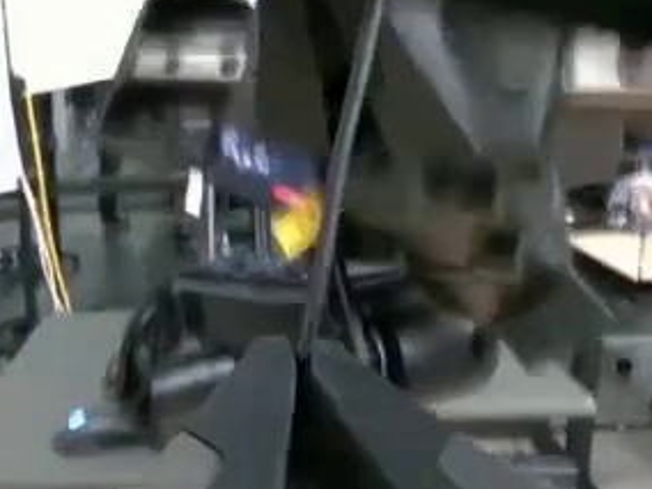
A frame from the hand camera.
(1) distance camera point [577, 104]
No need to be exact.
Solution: About 17 centimeters.
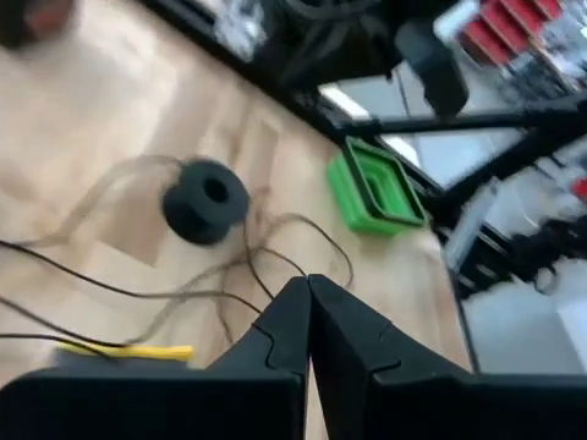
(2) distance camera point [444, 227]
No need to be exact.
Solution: About 65 centimeters.
